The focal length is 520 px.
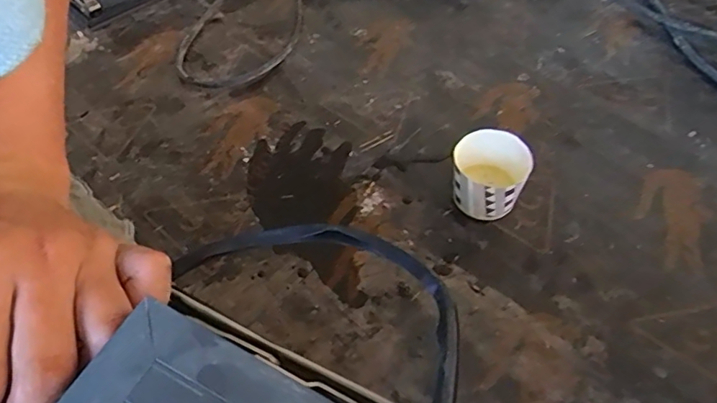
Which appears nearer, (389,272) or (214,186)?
(389,272)

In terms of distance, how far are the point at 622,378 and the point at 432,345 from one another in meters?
0.13

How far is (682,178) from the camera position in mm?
449

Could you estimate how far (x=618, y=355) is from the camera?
35.5cm

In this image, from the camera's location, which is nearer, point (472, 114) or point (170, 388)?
point (170, 388)

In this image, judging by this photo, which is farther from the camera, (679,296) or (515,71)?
(515,71)

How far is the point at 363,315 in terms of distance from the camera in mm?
381

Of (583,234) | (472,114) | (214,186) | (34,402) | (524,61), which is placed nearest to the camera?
(34,402)

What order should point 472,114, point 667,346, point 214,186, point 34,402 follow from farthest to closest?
point 472,114 > point 214,186 > point 667,346 > point 34,402

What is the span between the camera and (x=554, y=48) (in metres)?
0.57

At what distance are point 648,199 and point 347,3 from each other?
40.0cm

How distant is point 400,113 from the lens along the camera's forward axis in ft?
1.68

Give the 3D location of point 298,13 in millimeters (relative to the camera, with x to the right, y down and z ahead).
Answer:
(-71, -224, 621)

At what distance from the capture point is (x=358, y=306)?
1.263 feet

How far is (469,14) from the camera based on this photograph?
619 mm

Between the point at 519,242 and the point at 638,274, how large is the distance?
87 mm

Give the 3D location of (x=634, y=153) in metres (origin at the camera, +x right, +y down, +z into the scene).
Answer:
(0.250, -0.043, 0.473)

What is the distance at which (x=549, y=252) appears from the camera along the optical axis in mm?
407

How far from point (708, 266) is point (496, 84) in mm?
251

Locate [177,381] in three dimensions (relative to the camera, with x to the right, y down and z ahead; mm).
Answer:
(-63, 63, 182)

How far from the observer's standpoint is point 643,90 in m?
0.52

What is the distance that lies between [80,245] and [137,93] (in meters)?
0.38

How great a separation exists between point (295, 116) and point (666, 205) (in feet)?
1.11
